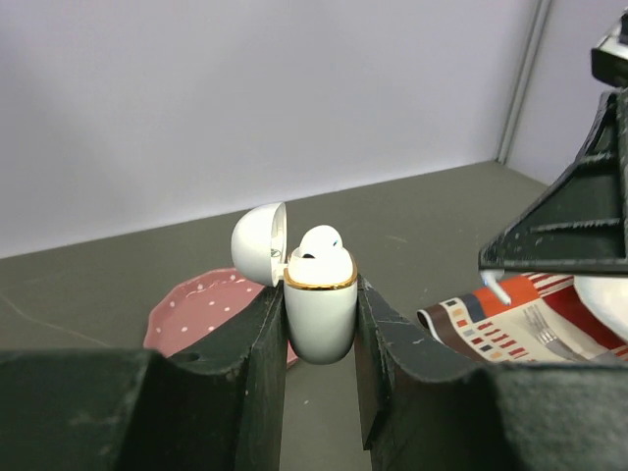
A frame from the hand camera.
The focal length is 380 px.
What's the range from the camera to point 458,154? Around 945 mm.
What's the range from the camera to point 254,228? Around 109 mm.
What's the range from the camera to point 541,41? Around 842 mm.
